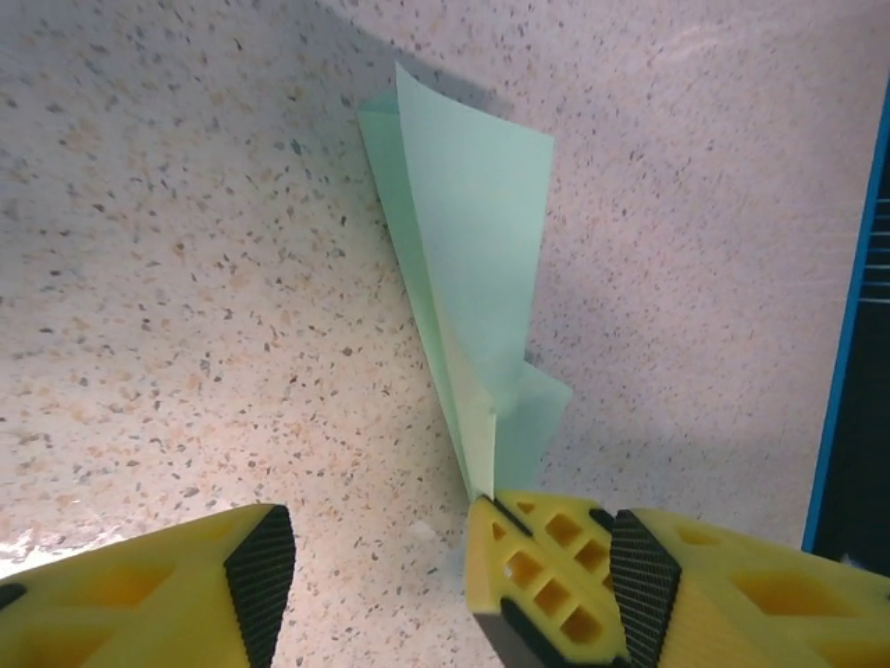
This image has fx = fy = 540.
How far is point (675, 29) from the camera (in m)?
0.311
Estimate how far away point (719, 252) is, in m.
0.372
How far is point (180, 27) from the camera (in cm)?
15.9
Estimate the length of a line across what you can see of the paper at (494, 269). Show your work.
Actual size ≈ 17.3 cm
Endpoints: (445, 98), (546, 447)
Size in the image = √((546 − 445)² + (447 − 98)²) = 363 px
